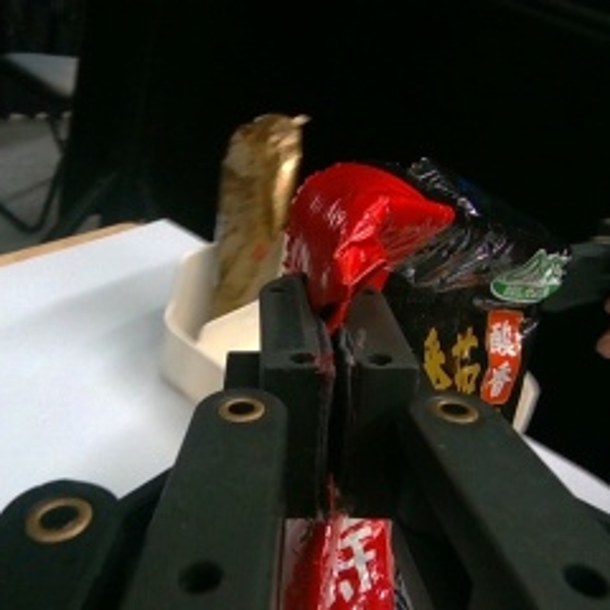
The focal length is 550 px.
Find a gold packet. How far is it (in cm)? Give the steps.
Pixel: (257, 179)
Edges: (243, 302), (267, 116)
Size in the image = √((267 - 243)² + (302 - 116)²) = 188 px
Real size ≈ 12.9 cm
Distance = focal length · real size / size in the image = 550 · 12.9 / 188 = 37.7 cm
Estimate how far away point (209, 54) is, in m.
1.28
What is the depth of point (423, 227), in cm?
11.7
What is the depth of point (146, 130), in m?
1.40
